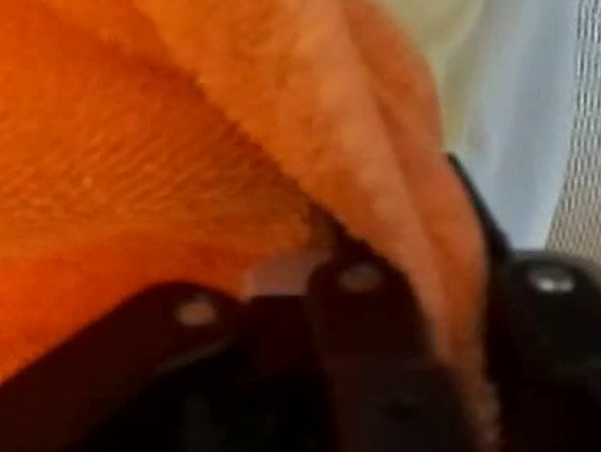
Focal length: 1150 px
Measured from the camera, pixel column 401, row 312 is 12.5 centimetres away.
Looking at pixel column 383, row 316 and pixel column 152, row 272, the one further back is pixel column 152, row 272.
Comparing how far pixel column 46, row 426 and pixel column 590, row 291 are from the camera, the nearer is pixel column 46, row 426.
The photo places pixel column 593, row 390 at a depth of 10.6 centimetres.
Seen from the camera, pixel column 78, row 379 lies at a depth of 10.9 centimetres.
